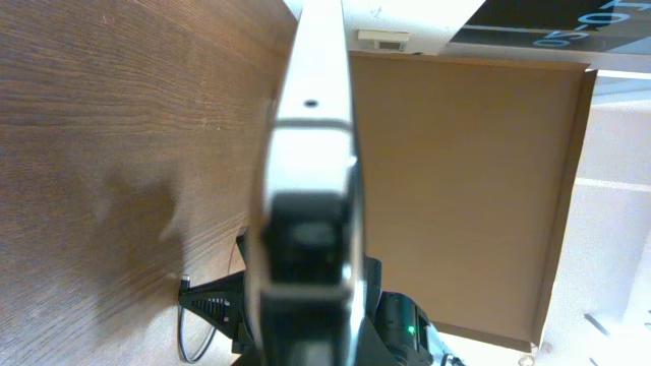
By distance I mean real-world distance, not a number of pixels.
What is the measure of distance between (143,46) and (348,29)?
622 millimetres

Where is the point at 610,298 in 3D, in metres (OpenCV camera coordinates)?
(2.107, 0.850, 2.417)

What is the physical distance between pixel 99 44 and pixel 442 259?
99.4 centimetres

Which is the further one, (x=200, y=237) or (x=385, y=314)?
(x=200, y=237)

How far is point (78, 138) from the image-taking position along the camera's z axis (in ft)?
0.764

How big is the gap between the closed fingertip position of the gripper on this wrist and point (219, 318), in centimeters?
33.8

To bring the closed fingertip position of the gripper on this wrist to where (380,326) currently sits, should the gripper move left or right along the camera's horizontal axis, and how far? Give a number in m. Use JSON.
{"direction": "right", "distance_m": 0.063}

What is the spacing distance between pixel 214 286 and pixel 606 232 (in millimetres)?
2927

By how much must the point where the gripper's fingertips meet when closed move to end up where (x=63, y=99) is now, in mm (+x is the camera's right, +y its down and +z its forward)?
(-173, -90, 122)

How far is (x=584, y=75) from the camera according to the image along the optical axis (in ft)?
2.981

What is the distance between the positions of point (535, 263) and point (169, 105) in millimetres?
1058

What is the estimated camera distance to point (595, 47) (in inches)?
35.52

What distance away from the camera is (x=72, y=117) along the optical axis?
0.226m

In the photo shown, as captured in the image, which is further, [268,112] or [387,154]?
[387,154]

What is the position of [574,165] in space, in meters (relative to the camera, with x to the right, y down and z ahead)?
(0.695, -0.051, 0.915)

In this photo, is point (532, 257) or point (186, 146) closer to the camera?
point (186, 146)

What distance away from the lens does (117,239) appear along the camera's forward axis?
11.09 inches

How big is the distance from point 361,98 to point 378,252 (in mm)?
484

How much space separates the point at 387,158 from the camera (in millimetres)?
1006

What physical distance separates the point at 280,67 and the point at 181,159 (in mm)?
380

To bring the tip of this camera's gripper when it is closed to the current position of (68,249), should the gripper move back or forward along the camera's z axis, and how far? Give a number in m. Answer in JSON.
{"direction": "forward", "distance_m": 0.140}

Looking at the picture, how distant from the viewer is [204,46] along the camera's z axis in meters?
0.381

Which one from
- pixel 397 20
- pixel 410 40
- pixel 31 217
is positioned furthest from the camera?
pixel 410 40

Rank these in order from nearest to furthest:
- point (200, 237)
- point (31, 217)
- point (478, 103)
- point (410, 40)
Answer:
point (31, 217)
point (200, 237)
point (410, 40)
point (478, 103)

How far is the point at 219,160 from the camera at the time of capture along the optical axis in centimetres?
45.5

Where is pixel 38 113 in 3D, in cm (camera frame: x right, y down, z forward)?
(-17.8, -4.4, 20.3)

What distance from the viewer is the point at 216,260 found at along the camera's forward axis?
1.587ft
